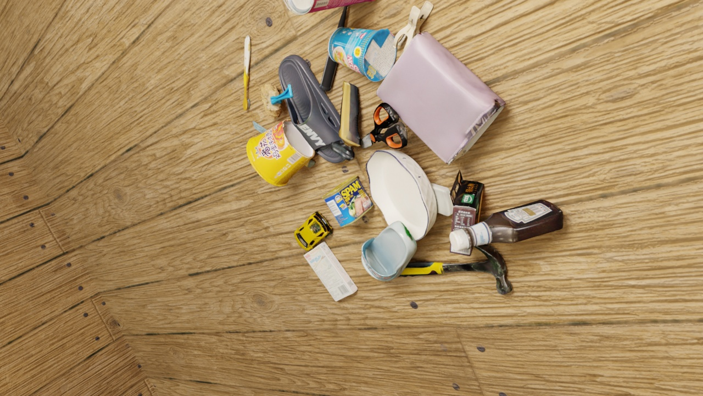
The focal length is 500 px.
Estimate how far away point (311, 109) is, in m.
1.097
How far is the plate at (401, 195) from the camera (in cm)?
104.6
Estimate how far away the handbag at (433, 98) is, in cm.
91.1
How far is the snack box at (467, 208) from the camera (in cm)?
96.6
